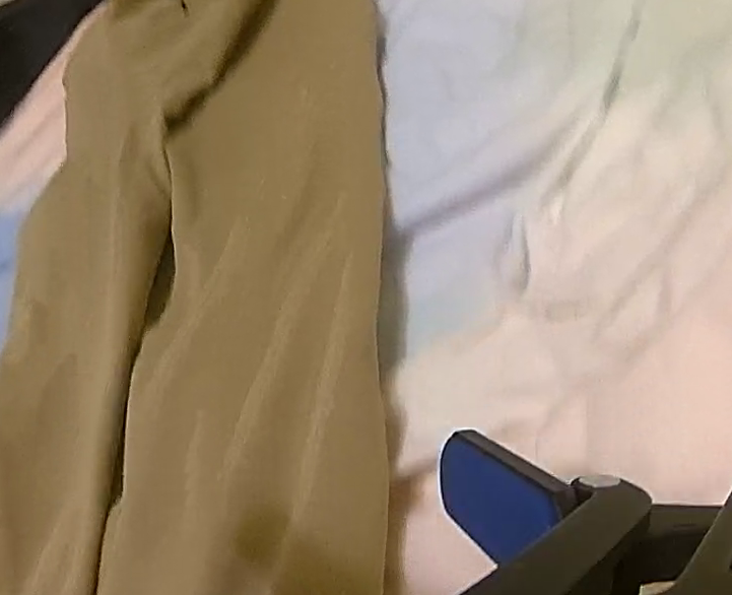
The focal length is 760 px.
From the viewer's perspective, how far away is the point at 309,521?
0.212m

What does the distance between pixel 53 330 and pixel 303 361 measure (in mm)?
183

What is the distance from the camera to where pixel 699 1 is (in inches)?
10.10

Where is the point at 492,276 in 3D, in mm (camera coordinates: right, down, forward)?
(43, -7, 249)

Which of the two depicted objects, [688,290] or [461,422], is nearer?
[688,290]

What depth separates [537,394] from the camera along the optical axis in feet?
0.706

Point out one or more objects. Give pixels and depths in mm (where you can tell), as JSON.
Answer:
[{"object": "pastel bedsheet", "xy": [650, 57], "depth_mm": 259}, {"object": "khaki trousers", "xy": [193, 260]}]

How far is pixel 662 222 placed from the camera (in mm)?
214

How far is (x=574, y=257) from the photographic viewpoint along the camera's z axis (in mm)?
233

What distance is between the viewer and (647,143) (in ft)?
0.776

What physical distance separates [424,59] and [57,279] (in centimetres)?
22.6

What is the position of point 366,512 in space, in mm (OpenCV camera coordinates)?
(2, 61, 210)

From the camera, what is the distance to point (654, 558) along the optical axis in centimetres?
9.0

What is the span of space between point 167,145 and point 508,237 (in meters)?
0.203

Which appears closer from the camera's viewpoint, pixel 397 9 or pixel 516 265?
pixel 516 265

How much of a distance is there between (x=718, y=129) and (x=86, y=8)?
665 millimetres

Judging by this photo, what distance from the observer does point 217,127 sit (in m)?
0.366

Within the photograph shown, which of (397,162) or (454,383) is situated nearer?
(454,383)
